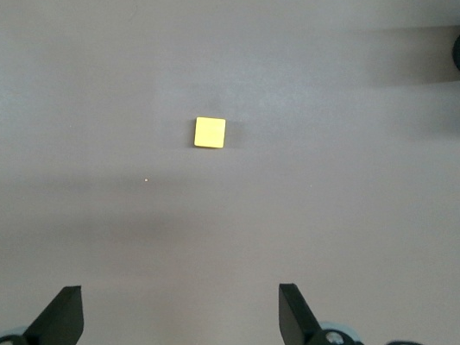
<question>Is the arm lined up on the yellow block, give or take 2 inches?</question>
<answer>Nope.</answer>
<question>how far ahead along the gripper direction is the yellow block
Answer in inches. Just the number.</question>
<answer>16.5</answer>
